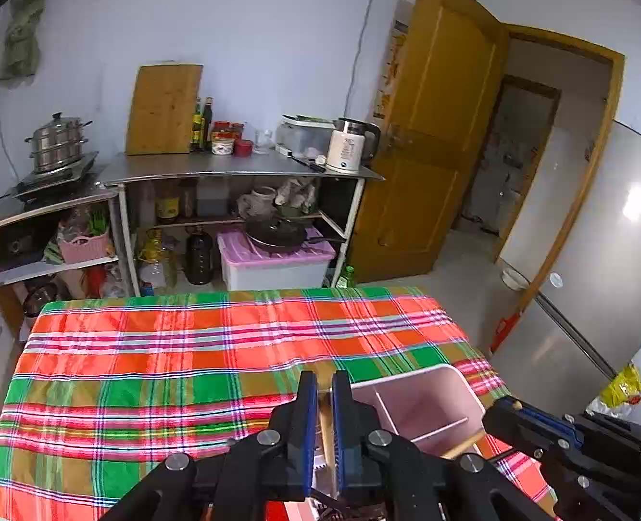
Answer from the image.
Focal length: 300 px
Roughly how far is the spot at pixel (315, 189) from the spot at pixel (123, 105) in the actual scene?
about 1125 mm

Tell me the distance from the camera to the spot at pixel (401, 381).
about 210 mm

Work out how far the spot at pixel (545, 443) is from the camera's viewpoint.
about 88 mm

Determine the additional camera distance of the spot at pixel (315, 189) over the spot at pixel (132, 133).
about 517 mm

